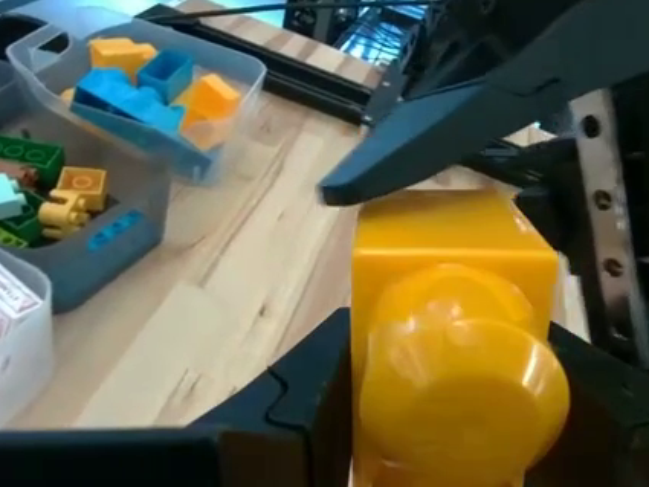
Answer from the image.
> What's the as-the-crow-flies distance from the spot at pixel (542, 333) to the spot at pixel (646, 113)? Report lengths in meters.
I'd say 0.079 meters.
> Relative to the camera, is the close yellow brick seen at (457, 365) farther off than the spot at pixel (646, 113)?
No.
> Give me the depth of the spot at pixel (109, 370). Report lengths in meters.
The spot at pixel (109, 370) sits about 0.362 meters away.
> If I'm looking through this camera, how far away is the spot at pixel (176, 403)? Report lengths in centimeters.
Estimated at 35.4 centimeters.
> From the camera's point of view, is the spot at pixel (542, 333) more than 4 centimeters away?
Yes.
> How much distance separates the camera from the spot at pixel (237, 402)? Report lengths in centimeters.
That's 6.6 centimeters.
